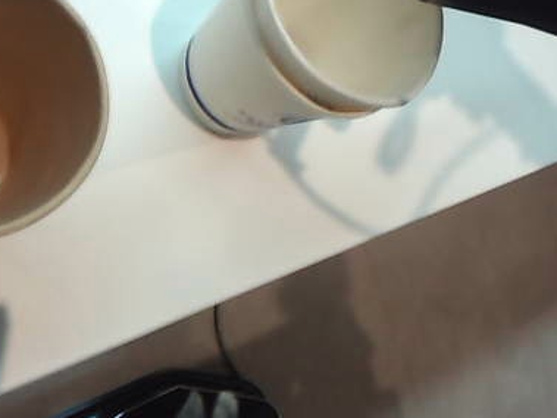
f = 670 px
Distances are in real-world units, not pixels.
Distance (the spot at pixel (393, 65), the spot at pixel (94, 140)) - 11.7 cm
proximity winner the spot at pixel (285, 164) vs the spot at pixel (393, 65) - The spot at pixel (393, 65)
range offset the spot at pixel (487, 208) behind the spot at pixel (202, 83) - 121.1 cm
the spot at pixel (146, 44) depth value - 28.7 cm
